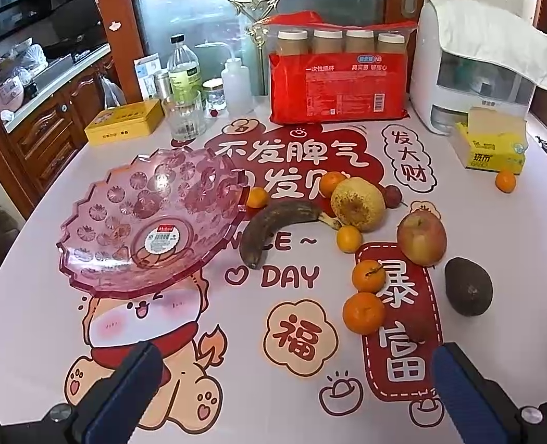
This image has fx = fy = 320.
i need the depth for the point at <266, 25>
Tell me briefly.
I'd say 51.8 cm.
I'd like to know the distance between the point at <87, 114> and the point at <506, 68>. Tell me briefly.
195.8 cm or so.
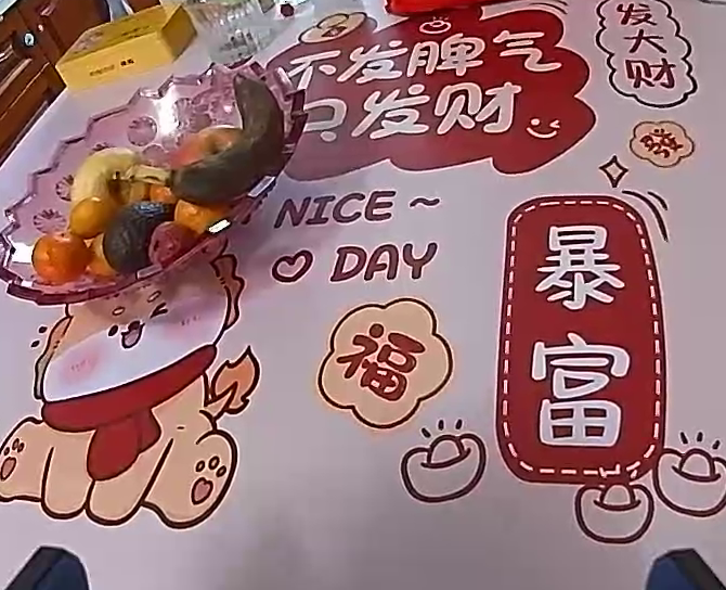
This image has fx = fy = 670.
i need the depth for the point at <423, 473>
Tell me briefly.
I'd say 34.0 cm.
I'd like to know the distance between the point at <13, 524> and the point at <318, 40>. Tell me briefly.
57.2 cm or so.
